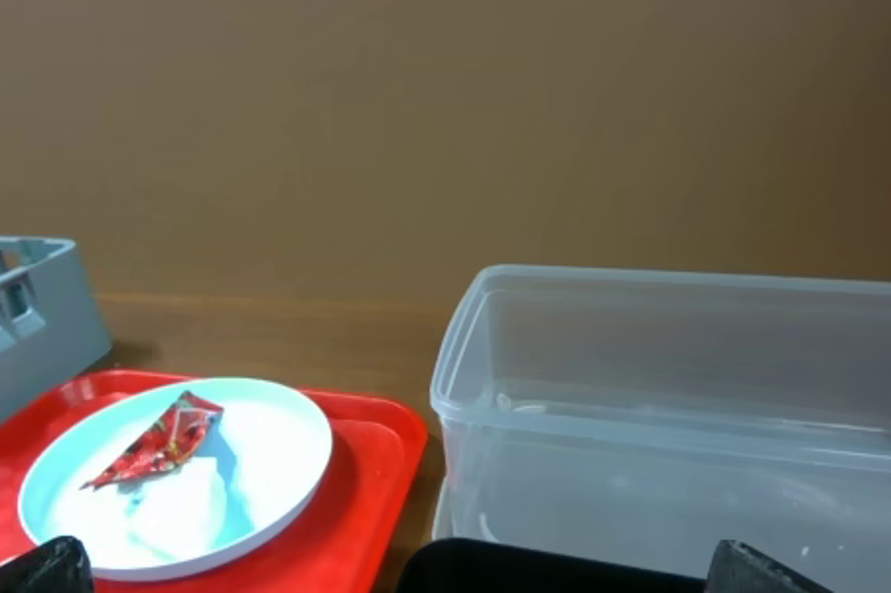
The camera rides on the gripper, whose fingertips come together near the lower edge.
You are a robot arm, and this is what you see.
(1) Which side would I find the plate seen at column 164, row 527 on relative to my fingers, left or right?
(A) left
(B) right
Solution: (A)
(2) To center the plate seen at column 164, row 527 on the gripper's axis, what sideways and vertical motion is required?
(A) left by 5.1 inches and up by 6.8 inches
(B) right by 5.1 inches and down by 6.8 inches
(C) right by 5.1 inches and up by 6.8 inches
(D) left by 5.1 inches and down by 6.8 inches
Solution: (D)
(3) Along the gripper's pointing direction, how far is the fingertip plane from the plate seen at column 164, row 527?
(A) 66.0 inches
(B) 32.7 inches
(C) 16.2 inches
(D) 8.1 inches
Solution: (D)
